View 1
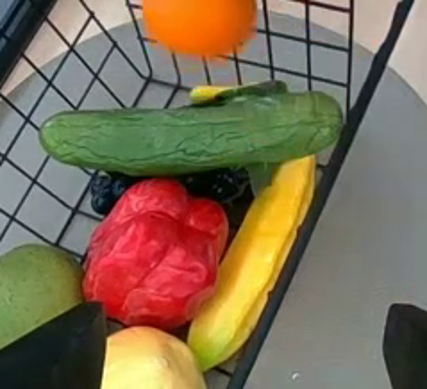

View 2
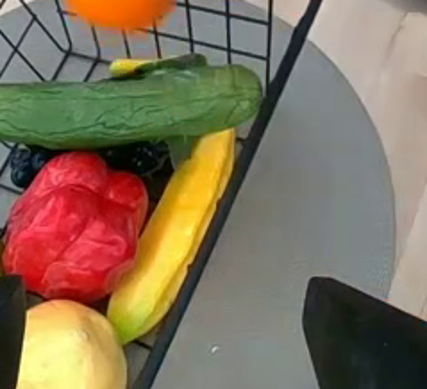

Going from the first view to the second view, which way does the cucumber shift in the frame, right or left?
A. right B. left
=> B
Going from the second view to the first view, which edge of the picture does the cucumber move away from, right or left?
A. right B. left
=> B
